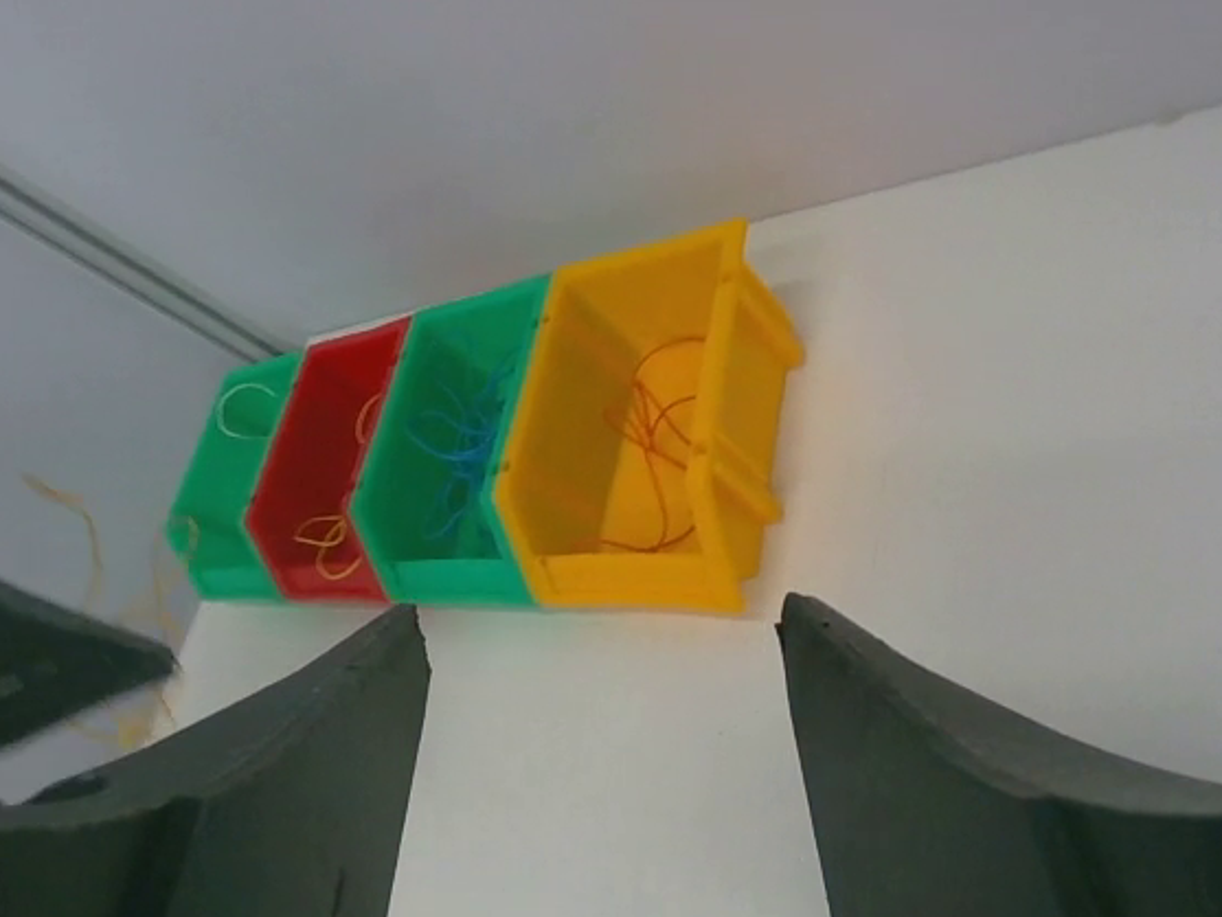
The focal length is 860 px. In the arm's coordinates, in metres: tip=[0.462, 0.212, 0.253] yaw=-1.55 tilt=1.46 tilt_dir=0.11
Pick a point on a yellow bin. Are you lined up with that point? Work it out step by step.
Yellow bin: at (632, 490)
Spot straight below the gripper: (993, 832)
Offset right in the picture ≈ -0.145 m
Offset up in the picture ≈ 0.196 m
Picture right, in the arm's axes = (cos(yaw), sin(yaw)) = (cos(-1.55), sin(-1.55)) = (0.021, -1.000)
Picture up, in the arm's axes = (-sin(yaw), cos(yaw)) = (1.000, 0.021)
Move = offset right · picture right + offset up · picture up = -0.145 · (0.021, -1.000) + 0.196 · (1.000, 0.021) = (0.193, 0.149) m
New position = tip + move = (0.462, 0.212) + (0.193, 0.149) = (0.655, 0.361) m
Distance to move = √(0.193² + 0.149²) = 0.244 m
Lined up (within 0.02 m)? 0.244 ≥ 0.02, so no
